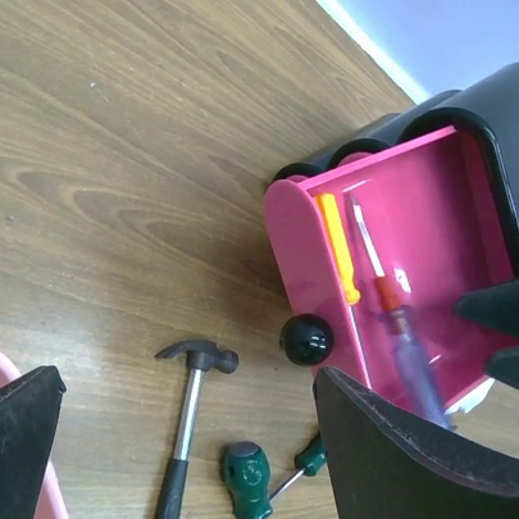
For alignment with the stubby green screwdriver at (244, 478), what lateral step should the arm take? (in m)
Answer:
0.034 m to the right
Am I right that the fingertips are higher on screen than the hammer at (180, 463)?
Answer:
yes
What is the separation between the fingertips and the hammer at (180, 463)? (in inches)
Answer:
approx. 8.4 in
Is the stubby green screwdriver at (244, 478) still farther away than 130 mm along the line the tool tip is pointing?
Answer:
no
